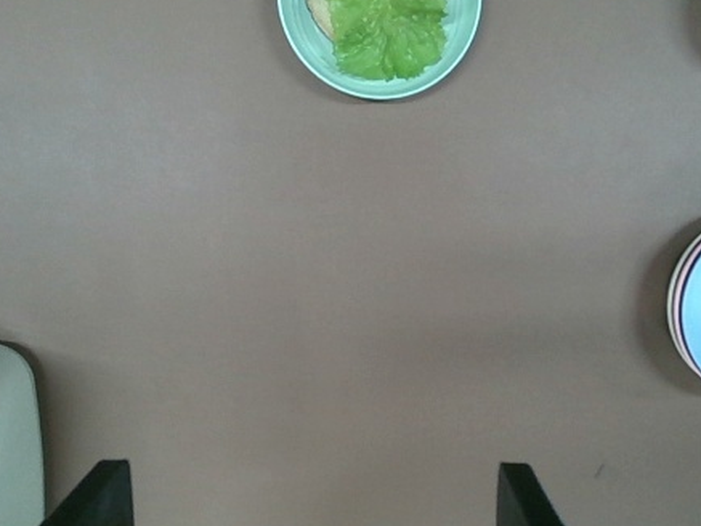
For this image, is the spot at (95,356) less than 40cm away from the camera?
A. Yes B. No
B
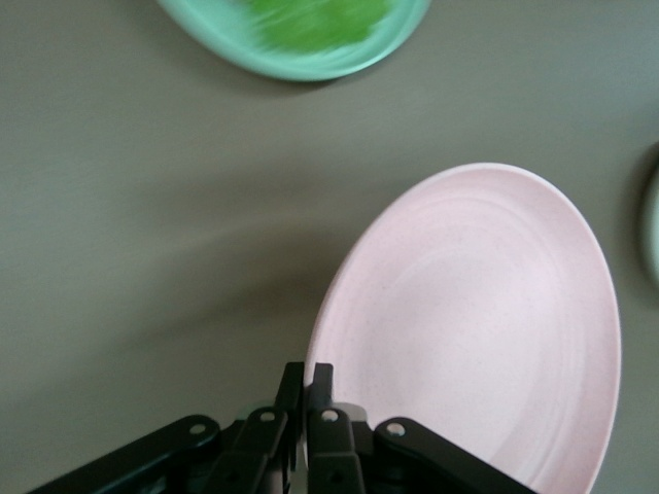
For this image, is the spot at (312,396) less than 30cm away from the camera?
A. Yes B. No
A
